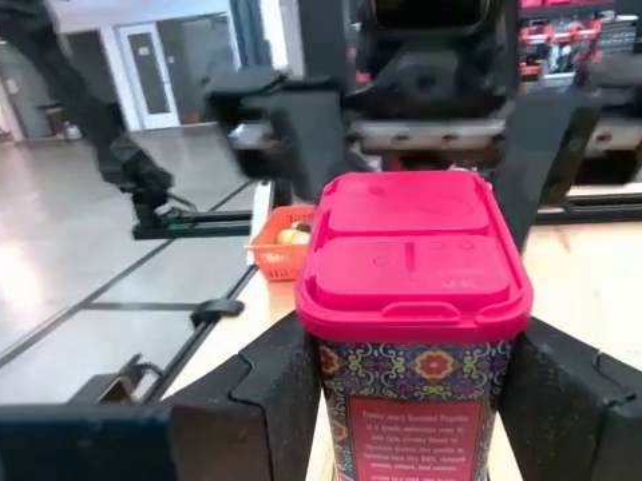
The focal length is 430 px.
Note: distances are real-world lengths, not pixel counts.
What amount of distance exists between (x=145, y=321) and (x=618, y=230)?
204.3 centimetres

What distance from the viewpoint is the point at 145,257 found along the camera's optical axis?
2809 millimetres

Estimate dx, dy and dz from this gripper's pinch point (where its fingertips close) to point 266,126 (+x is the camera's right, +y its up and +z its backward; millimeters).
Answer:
(-43, 68, -82)

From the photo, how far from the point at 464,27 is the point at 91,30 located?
19.751 ft

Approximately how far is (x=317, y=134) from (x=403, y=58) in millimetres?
50

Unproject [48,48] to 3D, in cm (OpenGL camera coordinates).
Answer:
(-39.1, 27.7, -65.7)

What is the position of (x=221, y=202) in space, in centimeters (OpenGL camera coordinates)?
(-76.2, 29.5, -343.7)

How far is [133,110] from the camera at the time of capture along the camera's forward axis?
5.354m

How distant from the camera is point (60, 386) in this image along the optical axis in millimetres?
1759

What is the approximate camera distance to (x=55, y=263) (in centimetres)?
302.6

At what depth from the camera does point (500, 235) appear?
0.298ft

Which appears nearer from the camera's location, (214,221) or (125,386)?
(125,386)

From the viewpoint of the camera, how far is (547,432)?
7.0 centimetres

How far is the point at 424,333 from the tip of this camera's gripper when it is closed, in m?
0.029

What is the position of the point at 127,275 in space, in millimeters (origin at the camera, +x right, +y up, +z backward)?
(-1155, -214, -2705)

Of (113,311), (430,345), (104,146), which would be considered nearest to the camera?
(430,345)

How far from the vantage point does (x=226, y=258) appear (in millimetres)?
2765

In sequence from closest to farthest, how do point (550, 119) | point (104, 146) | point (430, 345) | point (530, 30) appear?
point (430, 345) < point (550, 119) < point (104, 146) < point (530, 30)

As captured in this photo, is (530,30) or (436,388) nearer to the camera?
(436,388)

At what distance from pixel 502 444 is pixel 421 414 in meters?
0.259

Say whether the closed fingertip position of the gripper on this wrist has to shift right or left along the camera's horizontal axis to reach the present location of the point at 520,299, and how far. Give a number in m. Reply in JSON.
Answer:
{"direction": "right", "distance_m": 0.017}

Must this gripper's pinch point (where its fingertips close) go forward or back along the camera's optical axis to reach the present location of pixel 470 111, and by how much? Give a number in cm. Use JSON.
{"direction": "forward", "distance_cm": 6.6}

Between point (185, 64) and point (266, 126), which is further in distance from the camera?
point (185, 64)

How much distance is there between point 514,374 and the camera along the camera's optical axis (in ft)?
0.267

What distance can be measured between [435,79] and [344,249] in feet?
0.366

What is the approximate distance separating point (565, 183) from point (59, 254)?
3565 mm

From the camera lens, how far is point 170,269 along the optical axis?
2704 mm
